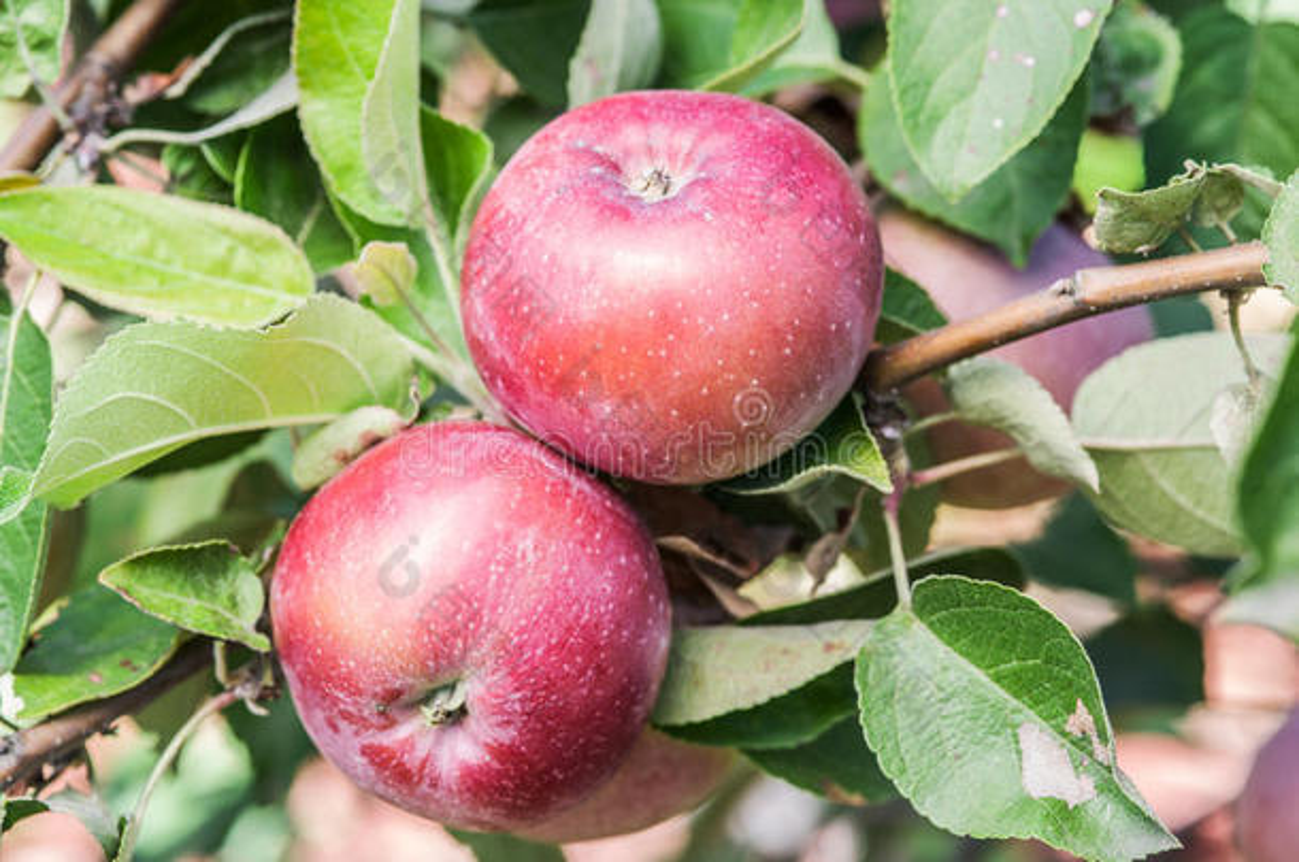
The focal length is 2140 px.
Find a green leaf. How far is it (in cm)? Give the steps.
Pixel: (214, 390)
Edge pixels: (52, 433), (392, 339)
Size in the image = sqrt((392 - 52)**2 + (433 - 339)**2) = 353 px
Actual size ~ 6.4 cm
Depth = focal length * actual size / size in the image = 2140 * 6.4 / 353 = 38.8 cm
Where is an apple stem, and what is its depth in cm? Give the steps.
Pixel: (963, 467)
Edge pixels: (912, 479), (1021, 452)
Size in the image = sqrt((1021 - 912)**2 + (479 - 452)**2) = 112 px
Actual size ~ 2.3 cm
Depth = focal length * actual size / size in the image = 2140 * 2.3 / 112 = 43.9 cm
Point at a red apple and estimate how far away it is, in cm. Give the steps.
Pixel: (671, 284)
Edge pixels: (463, 309), (876, 258)
Size in the image = sqrt((876 - 463)**2 + (309 - 258)**2) = 416 px
Actual size ~ 7.2 cm
Depth = focal length * actual size / size in the image = 2140 * 7.2 / 416 = 37.0 cm
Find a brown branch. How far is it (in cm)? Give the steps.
Pixel: (1067, 307)
Edge pixels: (863, 375), (1263, 247)
Size in the image = sqrt((1263 - 863)**2 + (375 - 247)**2) = 420 px
Actual size ~ 7.2 cm
Depth = focal length * actual size / size in the image = 2140 * 7.2 / 420 = 36.7 cm
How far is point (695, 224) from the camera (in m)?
0.367
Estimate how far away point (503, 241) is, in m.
0.379
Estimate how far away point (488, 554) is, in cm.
37.5
